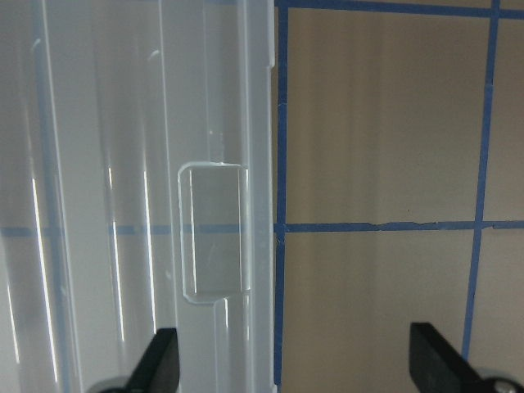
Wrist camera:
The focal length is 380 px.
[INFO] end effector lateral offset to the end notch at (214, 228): left by 6.8 centimeters
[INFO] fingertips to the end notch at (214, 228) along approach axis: 26.3 centimeters
